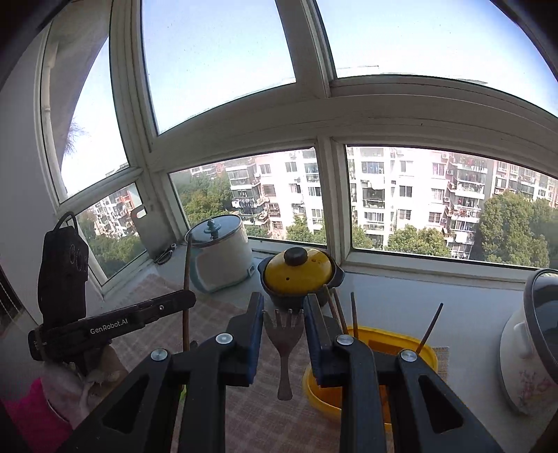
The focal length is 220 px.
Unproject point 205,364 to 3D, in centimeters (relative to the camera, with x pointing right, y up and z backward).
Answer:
(-2.7, -4.4, -6.5)

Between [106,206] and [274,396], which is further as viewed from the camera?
[106,206]

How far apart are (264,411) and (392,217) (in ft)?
1.633

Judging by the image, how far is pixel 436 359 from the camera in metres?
0.167

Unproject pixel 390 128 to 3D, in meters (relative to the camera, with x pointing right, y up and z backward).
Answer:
(0.200, 0.211, -0.317)

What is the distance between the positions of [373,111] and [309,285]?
35.7cm

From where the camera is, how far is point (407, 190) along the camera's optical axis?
0.422 meters

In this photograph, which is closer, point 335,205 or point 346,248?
point 335,205

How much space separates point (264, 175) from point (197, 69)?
0.397 metres

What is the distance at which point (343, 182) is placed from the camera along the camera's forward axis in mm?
465

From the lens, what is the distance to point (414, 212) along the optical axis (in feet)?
1.443

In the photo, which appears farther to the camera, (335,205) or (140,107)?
(140,107)

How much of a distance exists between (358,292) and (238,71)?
0.620 m

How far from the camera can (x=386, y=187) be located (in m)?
0.444

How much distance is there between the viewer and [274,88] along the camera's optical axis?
0.384 metres

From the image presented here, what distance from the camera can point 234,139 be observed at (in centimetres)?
49.1

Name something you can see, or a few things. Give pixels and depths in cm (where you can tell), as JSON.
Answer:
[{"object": "flowered white pot", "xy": [530, 344]}, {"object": "metal fork", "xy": [283, 338], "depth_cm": 11.4}, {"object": "cutting board", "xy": [150, 233], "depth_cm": 78.2}, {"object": "yellow holder", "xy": [400, 344], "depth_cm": 21.5}]

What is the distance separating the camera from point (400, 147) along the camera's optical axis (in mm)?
373
